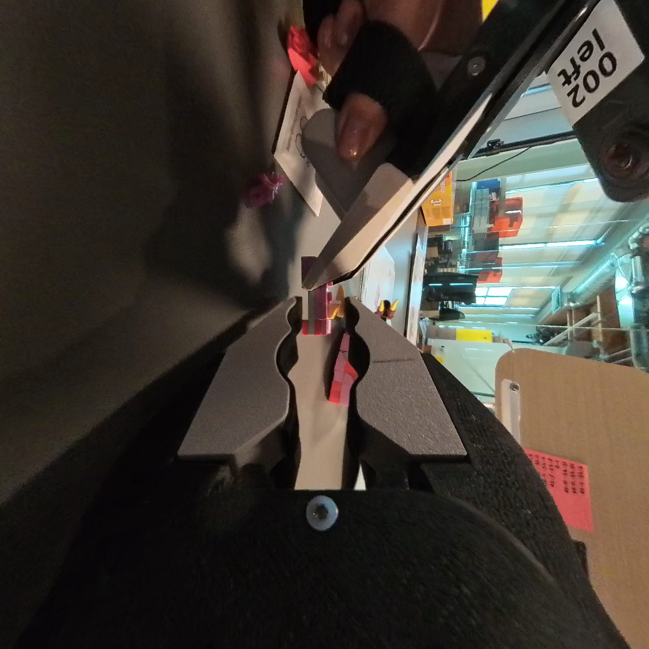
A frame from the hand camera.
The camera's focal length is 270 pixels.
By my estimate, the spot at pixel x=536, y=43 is 4 inches from the camera.
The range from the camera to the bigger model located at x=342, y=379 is 8 inches.
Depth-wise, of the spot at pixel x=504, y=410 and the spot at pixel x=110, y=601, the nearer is the spot at pixel x=110, y=601.
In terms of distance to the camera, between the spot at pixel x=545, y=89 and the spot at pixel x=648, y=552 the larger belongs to the spot at pixel x=545, y=89.
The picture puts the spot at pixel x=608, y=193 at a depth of 5 inches.
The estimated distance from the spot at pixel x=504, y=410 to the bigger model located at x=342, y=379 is 13 inches.
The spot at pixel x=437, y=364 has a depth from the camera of 4 inches.
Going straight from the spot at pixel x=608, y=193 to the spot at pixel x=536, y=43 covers 3 inches.
